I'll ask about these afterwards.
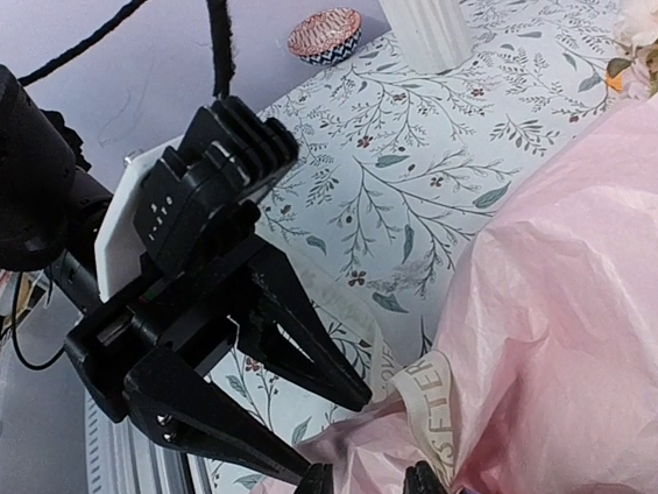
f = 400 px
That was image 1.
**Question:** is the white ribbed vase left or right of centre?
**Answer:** right

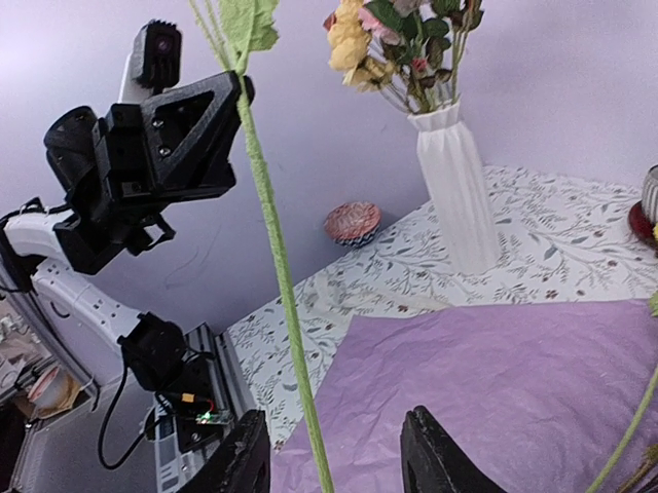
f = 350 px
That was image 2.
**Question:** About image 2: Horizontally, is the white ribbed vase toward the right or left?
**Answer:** right

